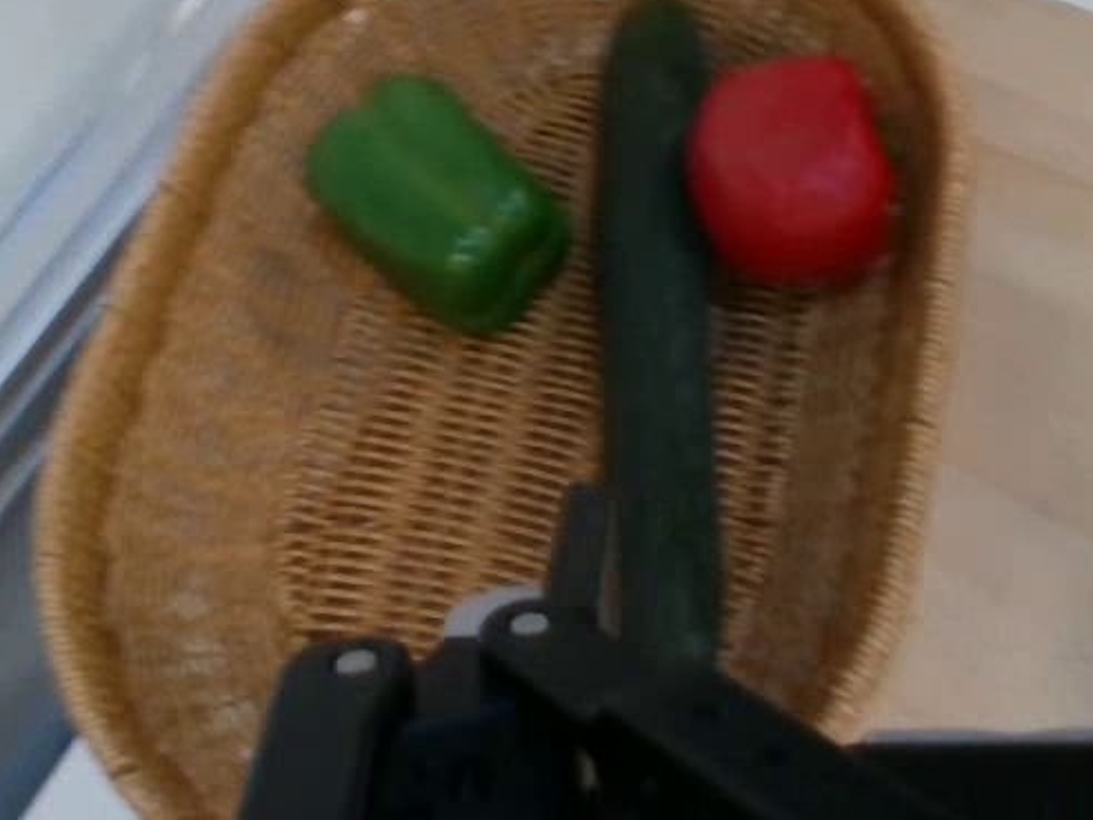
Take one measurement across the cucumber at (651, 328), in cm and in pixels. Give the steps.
Physical span ≈ 3.4 cm
Endpoints: (600, 329), (707, 327)
Apparent span = √((707 - 600)² + (329 - 327)²) = 107 px
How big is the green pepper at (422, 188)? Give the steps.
Physical span ≈ 8.9 cm
Endpoints: (347, 110), (530, 301)
Apparent span = √((530 - 347)² + (301 - 110)²) = 265 px
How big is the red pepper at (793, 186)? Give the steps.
Physical span ≈ 7.3 cm
Endpoints: (755, 66), (822, 278)
Apparent span = √((822 - 755)² + (278 - 66)²) = 222 px
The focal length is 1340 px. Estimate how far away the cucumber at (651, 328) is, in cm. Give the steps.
Distance from the camera = focal length · physical span / apparent span = 1340 · 3.4 / 107 = 42.6 cm
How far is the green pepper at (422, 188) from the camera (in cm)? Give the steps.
Distance from the camera = focal length · physical span / apparent span = 1340 · 8.9 / 265 = 45.0 cm
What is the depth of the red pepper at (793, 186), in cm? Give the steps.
Distance from the camera = focal length · physical span / apparent span = 1340 · 7.3 / 222 = 44.1 cm
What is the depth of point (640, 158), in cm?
45.7
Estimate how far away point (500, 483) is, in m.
0.46
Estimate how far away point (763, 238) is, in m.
0.42
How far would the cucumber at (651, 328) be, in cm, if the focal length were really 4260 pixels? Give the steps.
Distance from the camera = focal length · physical span / apparent span = 4260 · 3.4 / 107 = 135.4 cm
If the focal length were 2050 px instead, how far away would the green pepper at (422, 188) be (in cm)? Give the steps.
Distance from the camera = focal length · physical span / apparent span = 2050 · 8.9 / 265 = 68.8 cm
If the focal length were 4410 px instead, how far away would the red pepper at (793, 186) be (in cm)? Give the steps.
Distance from the camera = focal length · physical span / apparent span = 4410 · 7.3 / 222 = 145.0 cm
